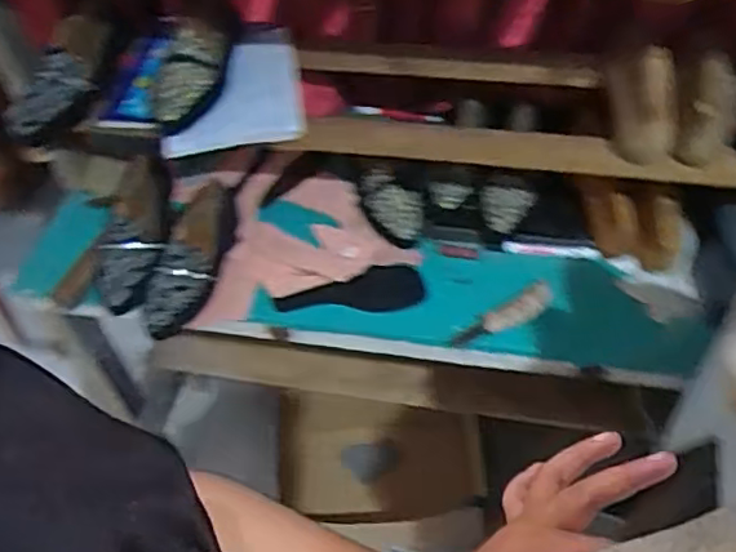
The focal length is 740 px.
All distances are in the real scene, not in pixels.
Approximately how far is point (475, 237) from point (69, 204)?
599 millimetres

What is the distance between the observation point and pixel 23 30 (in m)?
0.954

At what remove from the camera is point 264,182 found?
1100 millimetres

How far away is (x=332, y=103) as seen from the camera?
1145 millimetres

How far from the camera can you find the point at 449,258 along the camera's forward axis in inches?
39.64

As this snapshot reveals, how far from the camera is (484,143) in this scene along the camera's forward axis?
85.4 centimetres

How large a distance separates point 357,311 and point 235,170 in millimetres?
311

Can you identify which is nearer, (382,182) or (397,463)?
(382,182)

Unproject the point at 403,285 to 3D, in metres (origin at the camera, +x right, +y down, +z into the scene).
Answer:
(0.047, 0.013, 0.982)

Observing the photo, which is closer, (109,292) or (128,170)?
(109,292)

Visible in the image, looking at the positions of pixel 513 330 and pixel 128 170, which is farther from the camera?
pixel 128 170

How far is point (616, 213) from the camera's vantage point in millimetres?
981

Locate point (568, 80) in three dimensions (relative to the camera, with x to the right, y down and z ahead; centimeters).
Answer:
(25.6, -25.0, 95.0)

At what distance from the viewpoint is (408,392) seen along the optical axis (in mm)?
1337

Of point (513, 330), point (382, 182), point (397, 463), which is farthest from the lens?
point (397, 463)

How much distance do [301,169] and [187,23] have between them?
11.18 inches

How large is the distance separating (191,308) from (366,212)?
27.5 centimetres

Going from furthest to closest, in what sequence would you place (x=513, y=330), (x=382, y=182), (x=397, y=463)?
1. (x=397, y=463)
2. (x=382, y=182)
3. (x=513, y=330)

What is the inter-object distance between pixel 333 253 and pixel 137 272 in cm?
25.6

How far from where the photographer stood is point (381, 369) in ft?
4.410

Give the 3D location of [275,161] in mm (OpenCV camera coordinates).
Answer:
(-136, -169, 1099)

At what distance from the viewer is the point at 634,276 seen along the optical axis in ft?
3.196

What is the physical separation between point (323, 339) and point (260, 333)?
0.279 feet
